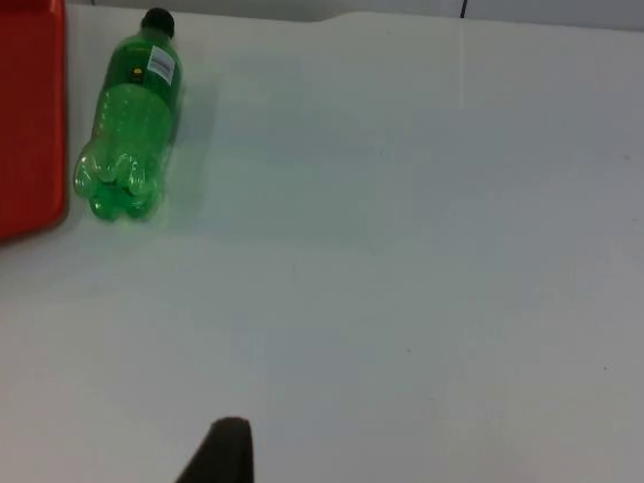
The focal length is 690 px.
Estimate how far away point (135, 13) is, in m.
0.71
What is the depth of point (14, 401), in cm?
42.7
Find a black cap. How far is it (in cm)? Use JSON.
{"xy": [156, 18], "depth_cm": 63.1}
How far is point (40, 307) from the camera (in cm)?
47.3
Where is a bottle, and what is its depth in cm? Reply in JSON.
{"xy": [121, 163], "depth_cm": 49.2}
